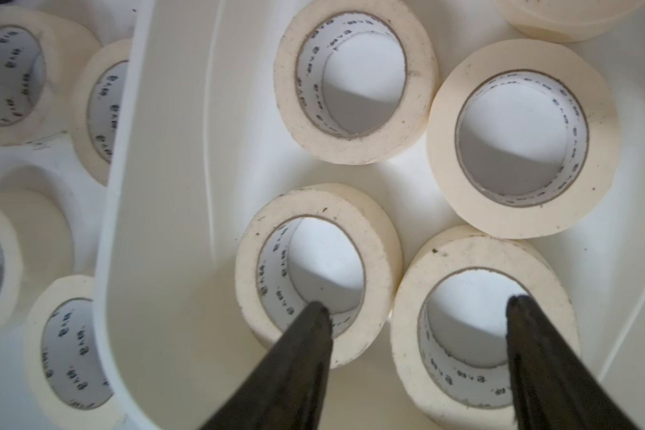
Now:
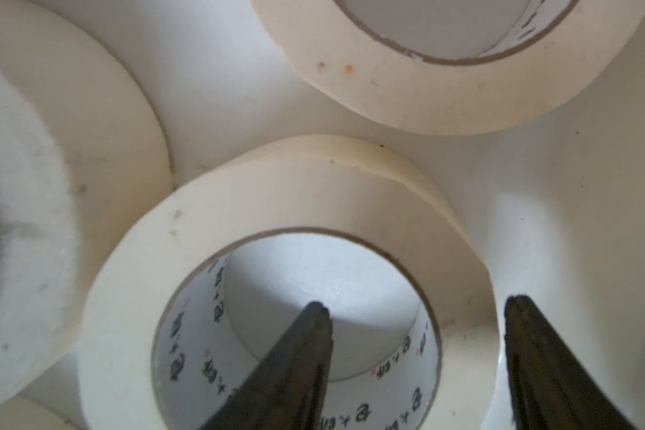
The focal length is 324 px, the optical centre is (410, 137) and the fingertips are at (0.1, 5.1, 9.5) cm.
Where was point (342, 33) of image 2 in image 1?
out of view
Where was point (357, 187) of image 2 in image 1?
[543, 49]
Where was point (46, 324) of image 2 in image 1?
[418, 112]
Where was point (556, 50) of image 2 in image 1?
out of view
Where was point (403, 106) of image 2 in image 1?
[562, 13]
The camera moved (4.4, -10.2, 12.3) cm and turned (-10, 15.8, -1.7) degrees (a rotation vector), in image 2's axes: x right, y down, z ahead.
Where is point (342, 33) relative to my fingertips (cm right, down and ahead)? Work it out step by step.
In image 1: out of view, so can't triangulate
Depth by eye ~ 8.5 cm
Right of the camera = (x - centre x) * depth / focal length = (342 - 410) * 8.5 / 324 = -1.8 cm
Down from the camera = (y - centre y) * depth / focal length = (33 - 137) * 8.5 / 324 = -2.7 cm
Offset = (right, down, depth) - fingertips = (-1.8, -2.7, 8.5) - (0.1, 5.1, 9.5) = (-1.9, -7.8, -1.0) cm
Would the fingertips close on that exact spot? no
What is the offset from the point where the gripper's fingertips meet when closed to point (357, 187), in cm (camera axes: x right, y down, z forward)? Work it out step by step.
In image 1: (543, 49)
Lens distortion: small, but non-square pixels can throw off triangulation
Depth by eye ~ 8.8 cm
Right of the camera ~ -1.4 cm
Down from the camera ~ 1.2 cm
Offset = (right, down, depth) - fingertips = (-1.4, 1.2, 8.8) - (0.1, 5.1, 9.5) = (-1.5, -3.9, -0.7) cm
Would the fingertips close on that exact spot? no
